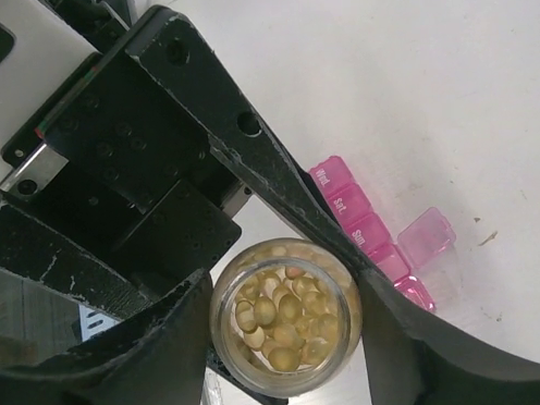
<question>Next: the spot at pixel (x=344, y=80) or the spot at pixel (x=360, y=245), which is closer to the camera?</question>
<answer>It's the spot at pixel (x=360, y=245).</answer>
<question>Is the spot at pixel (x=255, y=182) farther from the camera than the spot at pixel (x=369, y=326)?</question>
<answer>yep</answer>
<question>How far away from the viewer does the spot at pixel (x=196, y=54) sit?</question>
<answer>About 5.6 in.</answer>
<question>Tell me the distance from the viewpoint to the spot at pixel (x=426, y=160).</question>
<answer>13.1 in.</answer>
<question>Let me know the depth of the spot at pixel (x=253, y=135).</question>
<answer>5.9 in or so.</answer>
